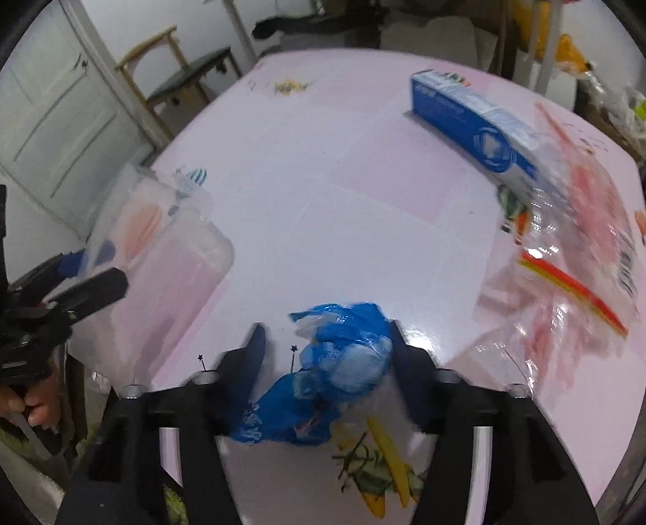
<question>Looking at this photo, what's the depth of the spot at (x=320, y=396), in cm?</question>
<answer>About 10 cm.</answer>
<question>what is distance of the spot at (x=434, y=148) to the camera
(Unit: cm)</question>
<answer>About 19 cm.</answer>
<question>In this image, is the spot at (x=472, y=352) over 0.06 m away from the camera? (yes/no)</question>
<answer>Yes.</answer>
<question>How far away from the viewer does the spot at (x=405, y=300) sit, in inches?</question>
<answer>About 6 in.</answer>
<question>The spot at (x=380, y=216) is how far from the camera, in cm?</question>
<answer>About 18 cm.</answer>
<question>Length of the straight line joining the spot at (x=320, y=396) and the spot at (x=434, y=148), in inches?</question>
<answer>About 8 in.</answer>
